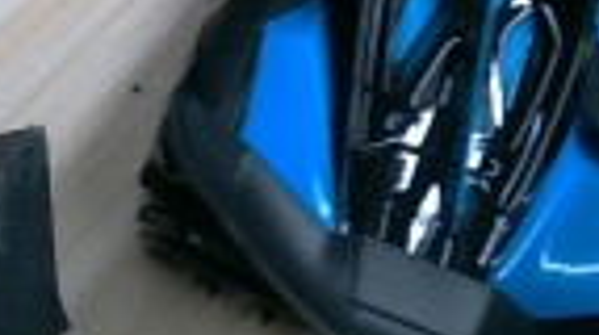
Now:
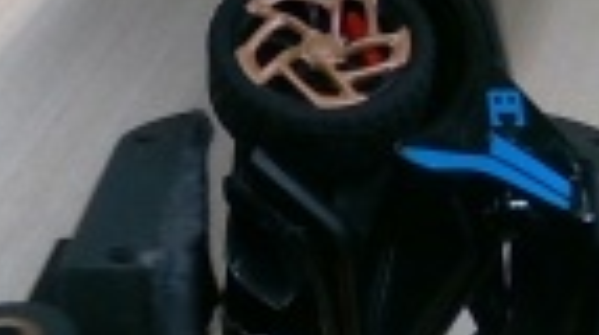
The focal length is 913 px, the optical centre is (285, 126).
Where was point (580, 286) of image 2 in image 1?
on the gripper
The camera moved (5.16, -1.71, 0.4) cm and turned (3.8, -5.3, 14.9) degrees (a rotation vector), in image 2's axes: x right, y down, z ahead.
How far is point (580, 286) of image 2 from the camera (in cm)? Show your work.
Same point in image 1: it moves with the camera, so can't triangulate
Depth by eye ≈ 8.0 cm
